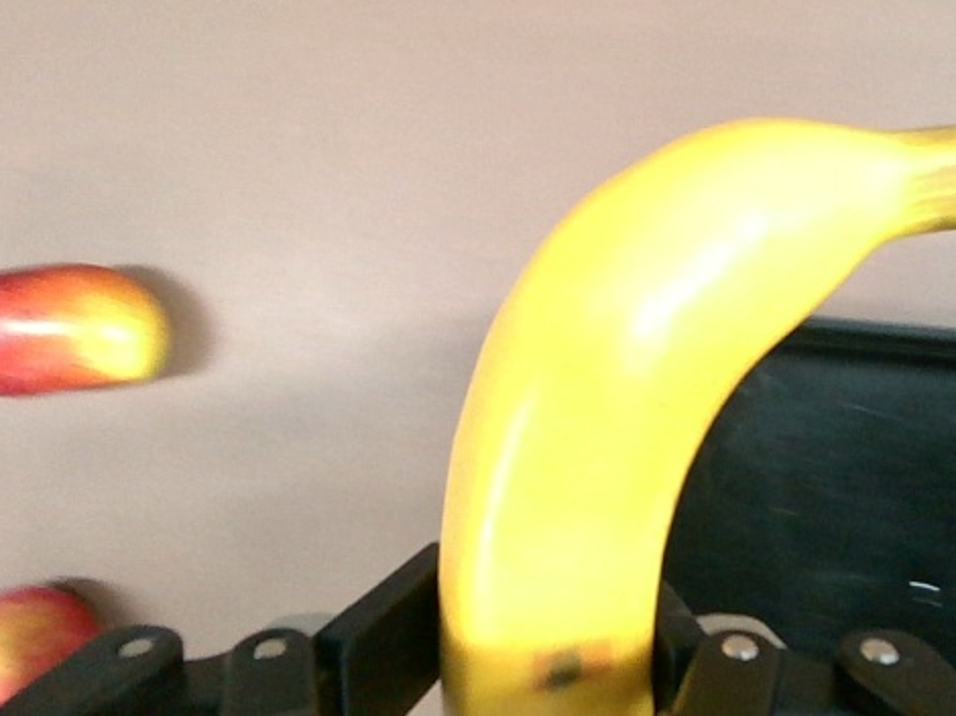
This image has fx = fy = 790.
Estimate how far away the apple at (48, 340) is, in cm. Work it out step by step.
Actual size ≈ 6.1 cm
Opposite edges: (40, 266), (55, 391)
Size in pixels = sqrt((55 - 40)^2 + (391 - 266)^2) = 126 px
Depth = focal length * actual size / size in pixels = 790 * 6.1 / 126 = 38.2 cm
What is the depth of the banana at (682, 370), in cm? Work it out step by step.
Actual size ≈ 11.4 cm
Opposite edges: (446, 714), (850, 128)
Size in pixels = sqrt((850 - 446)^2 + (714 - 128)^2) = 712 px
Depth = focal length * actual size / size in pixels = 790 * 11.4 / 712 = 12.6 cm
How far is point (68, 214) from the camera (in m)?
0.421
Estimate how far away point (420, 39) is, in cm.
39.2
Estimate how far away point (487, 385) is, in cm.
12.4
